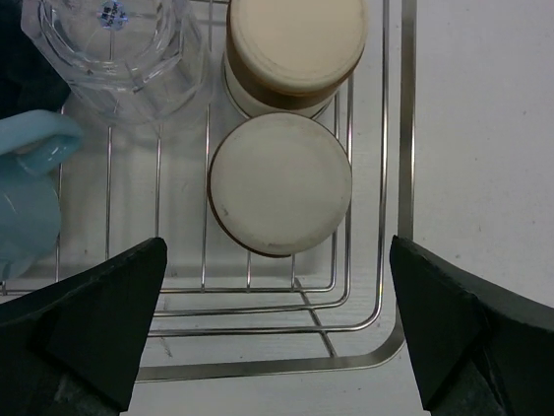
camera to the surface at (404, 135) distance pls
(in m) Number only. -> 0.189
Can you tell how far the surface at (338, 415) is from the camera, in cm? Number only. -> 29.1
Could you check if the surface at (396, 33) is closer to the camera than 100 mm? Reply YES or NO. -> NO.
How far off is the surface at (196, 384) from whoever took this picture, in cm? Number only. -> 27.9
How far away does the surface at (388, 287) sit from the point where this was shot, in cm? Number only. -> 29.6
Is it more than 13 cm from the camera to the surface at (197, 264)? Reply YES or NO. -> YES.
